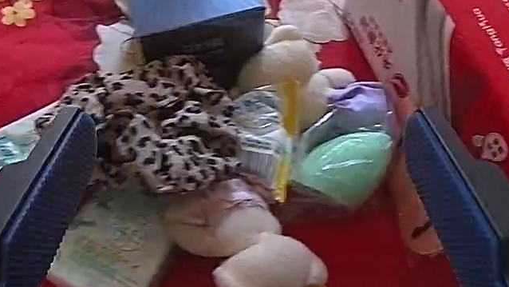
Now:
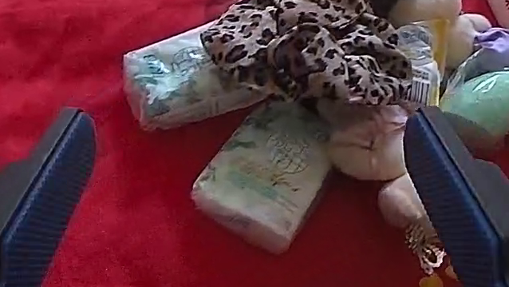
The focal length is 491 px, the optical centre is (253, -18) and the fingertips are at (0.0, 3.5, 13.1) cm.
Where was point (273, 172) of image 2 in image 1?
[111, 251]
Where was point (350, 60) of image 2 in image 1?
[166, 145]
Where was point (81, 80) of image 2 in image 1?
out of view
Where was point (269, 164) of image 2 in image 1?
[107, 243]
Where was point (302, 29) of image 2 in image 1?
[118, 116]
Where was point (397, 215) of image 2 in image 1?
out of view
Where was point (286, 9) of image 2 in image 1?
[113, 91]
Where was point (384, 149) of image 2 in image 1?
[218, 226]
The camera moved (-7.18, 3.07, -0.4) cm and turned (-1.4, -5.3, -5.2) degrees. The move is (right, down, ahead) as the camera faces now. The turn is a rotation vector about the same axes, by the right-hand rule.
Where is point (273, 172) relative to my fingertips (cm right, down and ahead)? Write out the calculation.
Same point in image 1: (111, 251)
Lens distortion: too large to triangulate
Depth by eye ≈ 22.5 cm
Right of the camera ≈ 0.9 cm
Down from the camera ≈ 9.2 cm
From the fingertips = (right, down, depth) − fingertips = (0.9, 9.2, 22.5) − (0.0, 3.5, 13.1) = (0.9, 5.7, 9.4) cm
Is that point where the fingertips would close? no
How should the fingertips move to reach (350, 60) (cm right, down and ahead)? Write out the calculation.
Same point in image 1: (166, 145)
Lens distortion: small
With the camera's turn undone = (166, 145) rotated by (1.4, 5.3, 5.2) degrees = (199, 123)
Disparity in x = 199 − 350 = -151 px
Pixels from centre = 199 − 253 = -54 px
Depth = (focal length × move right − pixels from centre × move ahead) / disparity = (491 × (-7.18) − (-54) × (-0.4)) / (-151) = (-3525.38 − 21.6) / (-151) = -3546.98 / (-151) = 23.5 cm
Right of the camera = (x − centre x) × depth / focal length = (350 − 253) × 23.5 / 491 = 4.6 cm
Down from the camera = (y − centre y) × depth / focal length = (60 − (-18)) × 23.5 / 491 = 3.7 cm
From the fingertips = (right, down, depth) − fingertips = (4.6, 3.7, 23.5) − (0.0, 3.5, 13.1) = (4.6, 0.2, 10.4) cm
Is that point where the fingertips would close? no
